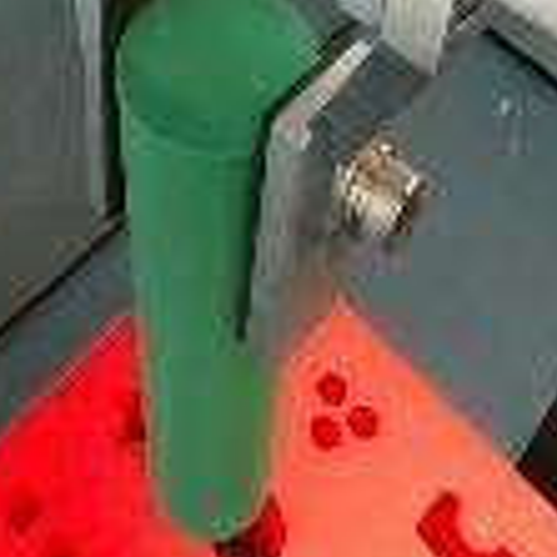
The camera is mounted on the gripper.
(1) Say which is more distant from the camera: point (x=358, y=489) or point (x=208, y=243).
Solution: Point (x=358, y=489).
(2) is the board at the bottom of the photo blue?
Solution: no, it's red
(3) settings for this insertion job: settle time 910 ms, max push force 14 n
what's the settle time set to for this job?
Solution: 910 ms
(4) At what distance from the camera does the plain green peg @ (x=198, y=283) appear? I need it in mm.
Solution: Approximately 134 millimetres.
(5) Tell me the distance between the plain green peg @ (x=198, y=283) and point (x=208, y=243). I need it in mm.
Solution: Approximately 8 millimetres.
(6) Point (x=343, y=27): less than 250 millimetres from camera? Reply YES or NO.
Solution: NO.
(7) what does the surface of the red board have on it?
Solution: it has several holes cut into it, including a group of three round ones.
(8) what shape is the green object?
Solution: a cylinder
